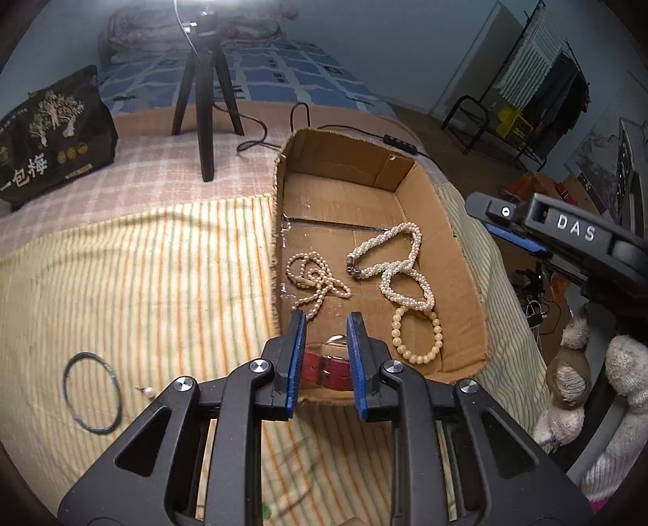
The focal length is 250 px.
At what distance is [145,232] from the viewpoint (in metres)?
0.195

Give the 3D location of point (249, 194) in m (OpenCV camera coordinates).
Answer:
(-0.083, -0.068, 0.261)

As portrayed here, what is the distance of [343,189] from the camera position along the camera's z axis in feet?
0.972

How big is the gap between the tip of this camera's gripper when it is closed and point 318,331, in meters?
0.069

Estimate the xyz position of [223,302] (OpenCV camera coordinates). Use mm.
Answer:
(-83, 39, 190)

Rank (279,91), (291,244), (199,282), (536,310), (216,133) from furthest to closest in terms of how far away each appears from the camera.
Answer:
1. (536,310)
2. (279,91)
3. (216,133)
4. (291,244)
5. (199,282)

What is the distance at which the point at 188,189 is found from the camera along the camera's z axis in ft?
0.792

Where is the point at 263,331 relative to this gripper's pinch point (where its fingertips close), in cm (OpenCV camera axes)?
(-4.8, 2.5, 5.5)

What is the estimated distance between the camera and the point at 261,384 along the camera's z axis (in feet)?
0.231

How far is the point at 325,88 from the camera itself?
0.562m

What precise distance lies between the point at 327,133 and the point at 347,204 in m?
0.085

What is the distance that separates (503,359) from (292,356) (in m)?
0.302

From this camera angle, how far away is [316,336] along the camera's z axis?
192 mm

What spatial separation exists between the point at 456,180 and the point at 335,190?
1.173 metres

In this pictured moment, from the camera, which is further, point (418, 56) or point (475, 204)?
point (418, 56)

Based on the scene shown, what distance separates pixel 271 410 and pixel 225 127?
0.380 meters

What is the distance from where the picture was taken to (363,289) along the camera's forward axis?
0.752ft

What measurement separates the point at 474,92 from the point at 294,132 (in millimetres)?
2215

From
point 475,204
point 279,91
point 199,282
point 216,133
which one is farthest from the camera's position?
point 279,91

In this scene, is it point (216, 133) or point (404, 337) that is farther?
point (216, 133)

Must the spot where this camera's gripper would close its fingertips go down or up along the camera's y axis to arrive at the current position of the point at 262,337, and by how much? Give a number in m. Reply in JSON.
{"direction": "down", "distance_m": 0.029}

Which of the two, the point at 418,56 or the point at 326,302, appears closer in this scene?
the point at 326,302

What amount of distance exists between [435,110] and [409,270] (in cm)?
205.7

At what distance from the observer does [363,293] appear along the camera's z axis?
226mm

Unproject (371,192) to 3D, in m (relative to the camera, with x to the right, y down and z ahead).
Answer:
(0.061, -0.081, 0.311)

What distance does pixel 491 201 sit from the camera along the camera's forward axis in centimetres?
13.7

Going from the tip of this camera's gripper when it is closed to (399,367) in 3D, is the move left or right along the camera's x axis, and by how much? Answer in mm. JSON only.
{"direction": "right", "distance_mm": 25}
